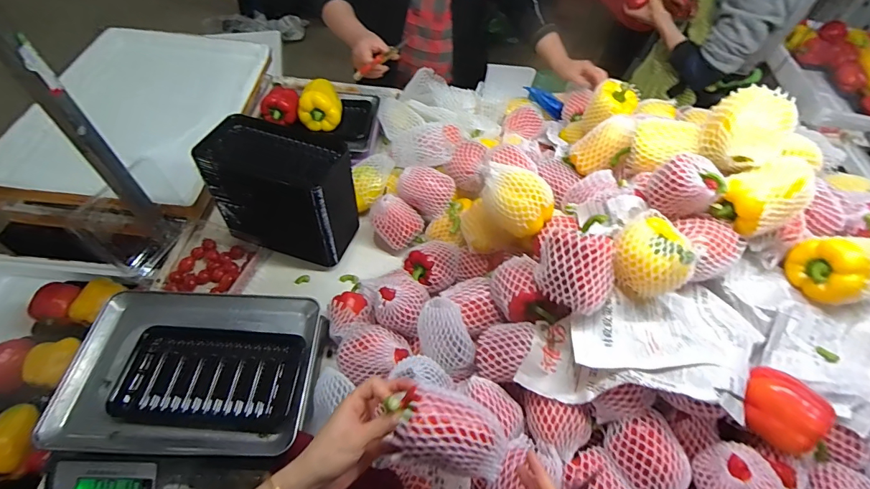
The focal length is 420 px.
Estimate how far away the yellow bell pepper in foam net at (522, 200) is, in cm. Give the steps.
Edge pixels: (517, 166), (517, 238)
Physical span ≈ 11.6 cm
Span in the image = 238 - 166 = 72 px
Depth = focal length × physical span / span in the image = 420 × 11.6 / 72 = 67.7 cm
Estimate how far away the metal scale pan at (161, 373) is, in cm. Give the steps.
Edge pixels: (65, 371), (314, 380)
Physical span ≈ 35.9 cm
Span in the image = √((314 - 65)² + (380 - 371)²) = 249 px
Depth = focal length × physical span / span in the image = 420 × 35.9 / 249 = 60.6 cm
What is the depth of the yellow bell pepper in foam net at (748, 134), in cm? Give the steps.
Edge pixels: (701, 128), (796, 127)
Physical span ≈ 14.1 cm
Span in the image = √((796 - 701)² + (128 - 127)²) = 95 px
Depth = focal length × physical span / span in the image = 420 × 14.1 / 95 = 62.3 cm
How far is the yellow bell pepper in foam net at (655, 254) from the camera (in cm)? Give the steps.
Edge pixels: (650, 209), (649, 299)
Physical span ≈ 12.4 cm
Span in the image = √((650 - 649)² + (299 - 209)²) = 90 px
Depth = focal length × physical span / span in the image = 420 × 12.4 / 90 = 57.9 cm
